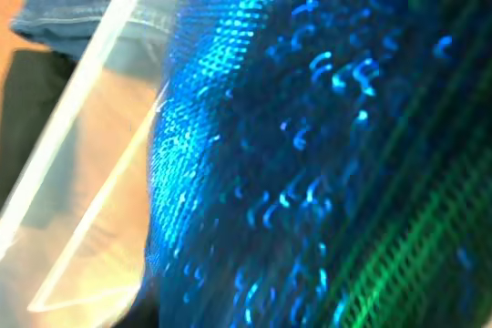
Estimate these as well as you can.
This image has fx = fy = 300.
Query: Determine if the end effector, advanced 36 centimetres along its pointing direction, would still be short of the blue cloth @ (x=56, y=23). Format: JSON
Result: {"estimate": false}
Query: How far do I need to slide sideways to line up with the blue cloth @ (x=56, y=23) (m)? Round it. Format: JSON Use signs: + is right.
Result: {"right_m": -0.14}
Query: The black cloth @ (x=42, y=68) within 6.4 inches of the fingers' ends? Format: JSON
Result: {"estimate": false}
